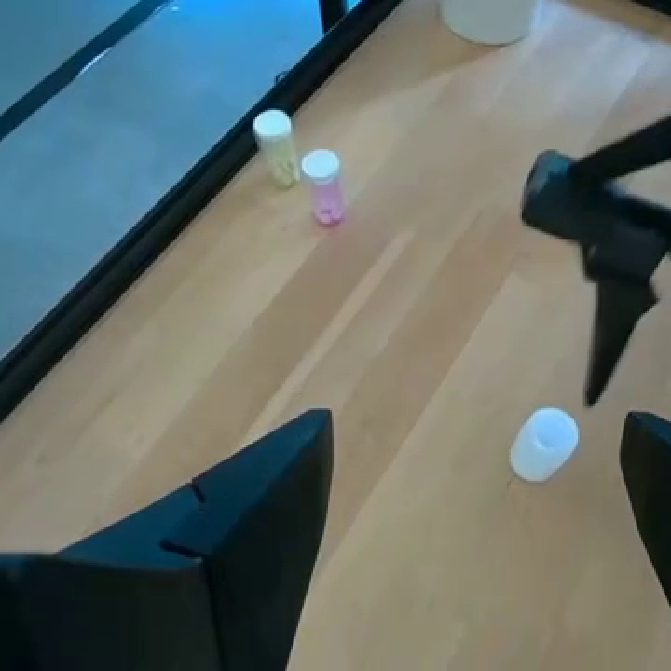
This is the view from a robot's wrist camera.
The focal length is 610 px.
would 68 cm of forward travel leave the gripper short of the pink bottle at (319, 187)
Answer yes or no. no
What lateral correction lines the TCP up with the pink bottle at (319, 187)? 8.8 cm left, approximately.
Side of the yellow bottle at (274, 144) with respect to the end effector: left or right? Left, no doubt.
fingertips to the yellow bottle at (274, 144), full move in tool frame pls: You'd move 12.5 cm left, 4.0 cm up and 38.5 cm forward.
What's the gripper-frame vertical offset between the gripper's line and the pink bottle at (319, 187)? Moving 1.1 cm up aligns it.
